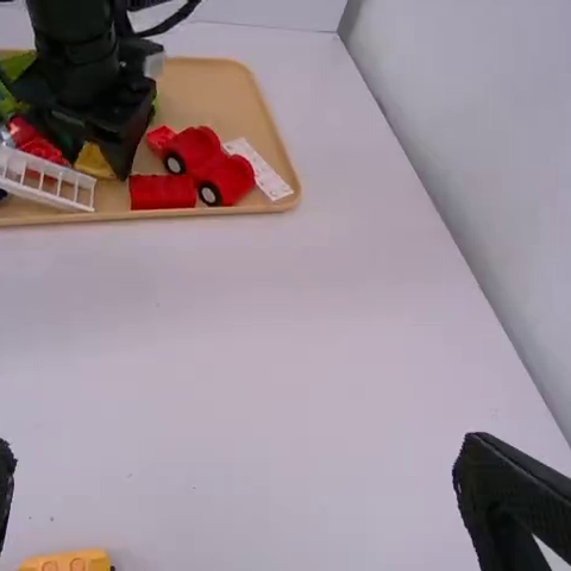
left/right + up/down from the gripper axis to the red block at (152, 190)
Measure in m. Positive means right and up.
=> [-0.082, -0.038]
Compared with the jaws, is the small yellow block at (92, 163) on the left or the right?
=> left
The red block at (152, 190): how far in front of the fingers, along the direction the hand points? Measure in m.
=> 0.382
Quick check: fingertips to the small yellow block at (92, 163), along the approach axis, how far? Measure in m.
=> 0.397
